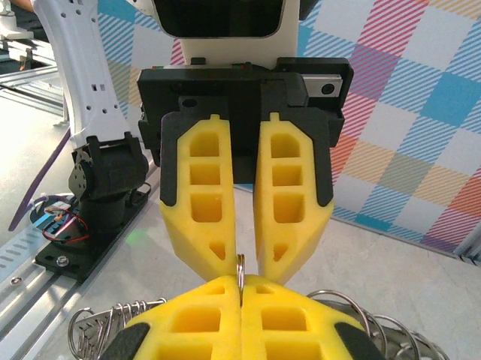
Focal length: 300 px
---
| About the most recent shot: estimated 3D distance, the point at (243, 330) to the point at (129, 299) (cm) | 35 |
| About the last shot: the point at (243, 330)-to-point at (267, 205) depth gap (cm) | 4 |
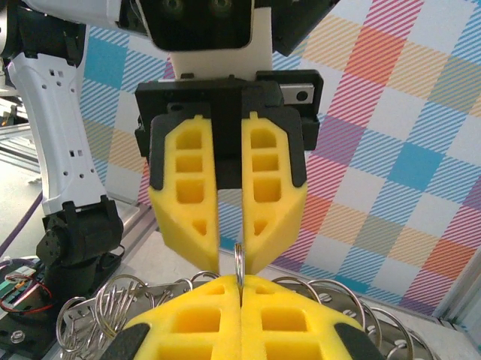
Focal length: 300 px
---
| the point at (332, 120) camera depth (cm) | 61 |
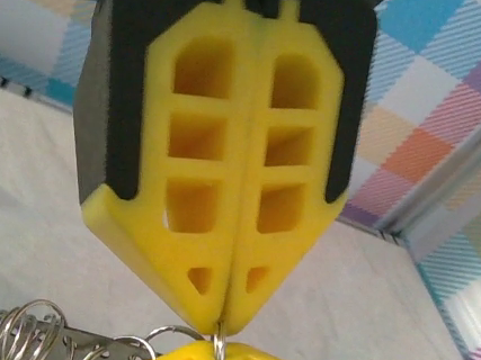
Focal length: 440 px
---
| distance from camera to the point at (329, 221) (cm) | 9 |
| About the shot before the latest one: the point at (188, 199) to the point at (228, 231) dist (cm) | 61 |
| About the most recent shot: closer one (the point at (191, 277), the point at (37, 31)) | point at (191, 277) |
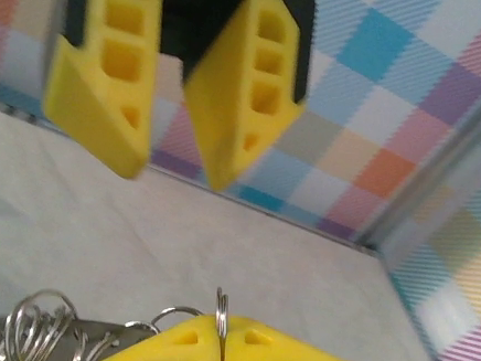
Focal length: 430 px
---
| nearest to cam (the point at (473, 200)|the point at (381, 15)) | point at (381, 15) |
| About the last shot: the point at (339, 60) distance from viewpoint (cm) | 66 |
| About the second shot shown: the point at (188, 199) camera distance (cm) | 12 |
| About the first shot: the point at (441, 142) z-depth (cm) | 61 |
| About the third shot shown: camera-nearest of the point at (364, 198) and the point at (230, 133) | point at (230, 133) |
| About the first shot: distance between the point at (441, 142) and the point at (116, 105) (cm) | 63 |
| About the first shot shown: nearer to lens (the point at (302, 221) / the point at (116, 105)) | point at (302, 221) |
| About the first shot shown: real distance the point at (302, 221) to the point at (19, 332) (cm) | 35 |
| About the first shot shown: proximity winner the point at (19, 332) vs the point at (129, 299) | point at (19, 332) |
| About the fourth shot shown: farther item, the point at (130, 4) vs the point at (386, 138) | point at (386, 138) |
